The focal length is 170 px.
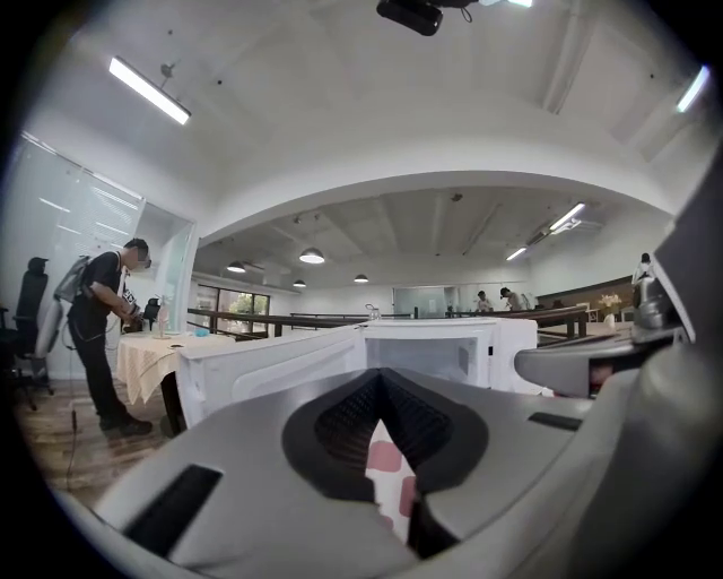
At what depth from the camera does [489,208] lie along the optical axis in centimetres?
274.3

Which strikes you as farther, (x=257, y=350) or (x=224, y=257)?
(x=224, y=257)

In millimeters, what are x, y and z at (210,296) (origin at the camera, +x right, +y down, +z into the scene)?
(-4190, 240, 3525)

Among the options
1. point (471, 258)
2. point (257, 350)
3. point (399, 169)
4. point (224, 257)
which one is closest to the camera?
point (257, 350)

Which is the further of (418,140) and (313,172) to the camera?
(313,172)

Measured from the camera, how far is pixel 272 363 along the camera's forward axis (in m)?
0.150

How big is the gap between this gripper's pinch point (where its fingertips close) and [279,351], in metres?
0.117

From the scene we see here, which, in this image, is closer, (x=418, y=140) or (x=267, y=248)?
(x=418, y=140)

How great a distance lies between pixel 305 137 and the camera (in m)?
1.710

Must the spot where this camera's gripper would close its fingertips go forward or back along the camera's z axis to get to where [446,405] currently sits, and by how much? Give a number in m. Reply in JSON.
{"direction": "back", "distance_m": 0.051}

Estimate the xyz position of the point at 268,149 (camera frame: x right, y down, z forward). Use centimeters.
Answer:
(-151.3, -205.1, 190.1)

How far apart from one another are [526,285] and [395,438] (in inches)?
232.15

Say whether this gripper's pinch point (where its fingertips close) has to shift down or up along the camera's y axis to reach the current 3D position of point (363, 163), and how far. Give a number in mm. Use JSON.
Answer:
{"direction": "up", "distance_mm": 1222}

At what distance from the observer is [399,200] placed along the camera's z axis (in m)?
2.840

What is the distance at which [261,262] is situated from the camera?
4.175 meters

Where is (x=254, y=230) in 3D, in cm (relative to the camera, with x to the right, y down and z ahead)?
(-245.1, -122.6, 312.7)

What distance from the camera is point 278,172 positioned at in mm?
1709

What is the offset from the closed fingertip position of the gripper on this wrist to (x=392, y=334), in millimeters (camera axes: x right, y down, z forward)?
(47, 60, 296)

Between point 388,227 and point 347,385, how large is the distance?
3.698 m

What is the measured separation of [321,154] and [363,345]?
2.057 m

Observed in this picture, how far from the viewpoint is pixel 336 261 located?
4.566 m

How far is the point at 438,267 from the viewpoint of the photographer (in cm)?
437.4

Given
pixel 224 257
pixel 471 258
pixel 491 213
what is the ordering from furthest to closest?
pixel 471 258
pixel 224 257
pixel 491 213

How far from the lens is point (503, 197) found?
2.414 m

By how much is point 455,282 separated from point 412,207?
2.377 meters

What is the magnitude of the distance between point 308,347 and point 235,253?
492.7 cm

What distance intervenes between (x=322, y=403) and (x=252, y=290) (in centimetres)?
521.7
